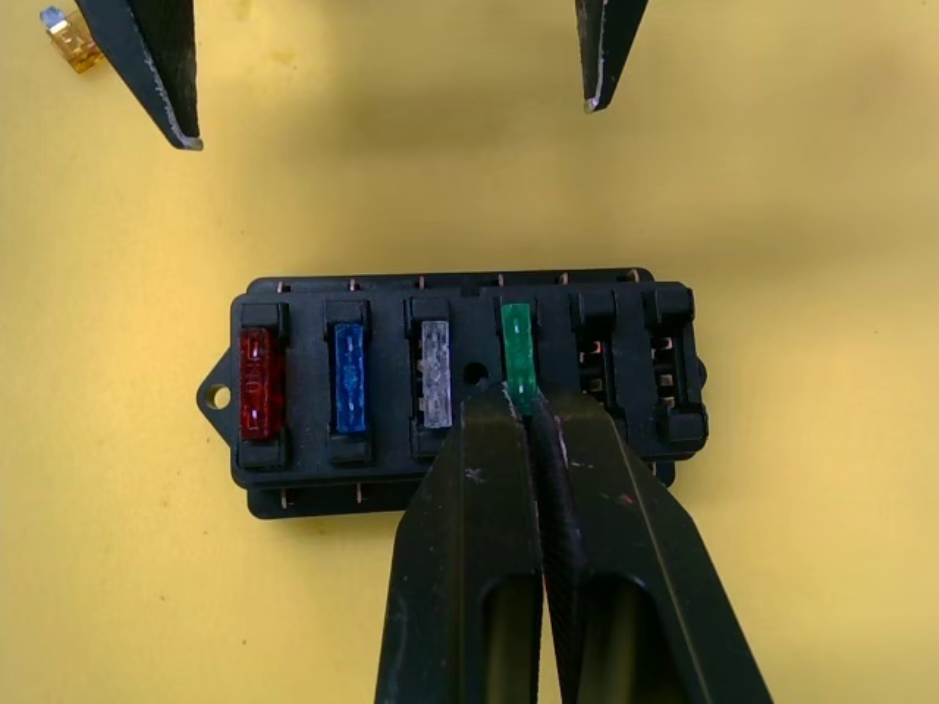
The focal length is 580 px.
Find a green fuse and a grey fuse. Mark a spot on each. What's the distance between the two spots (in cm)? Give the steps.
Green fuse: pixel (517, 354), depth ≈ 10.5 cm
Grey fuse: pixel (436, 374), depth ≈ 10.4 cm
Offset in the image plane ≈ 1.5 cm
Depth offset = 10.5 - 10.4 = 0.1 cm
Distance = √(offset in the image plane² + depth offset²) = √(1.5² + 0.1²) = 1.5 cm
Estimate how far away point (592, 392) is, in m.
0.113
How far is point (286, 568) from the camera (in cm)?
12.1
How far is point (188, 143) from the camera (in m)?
0.100
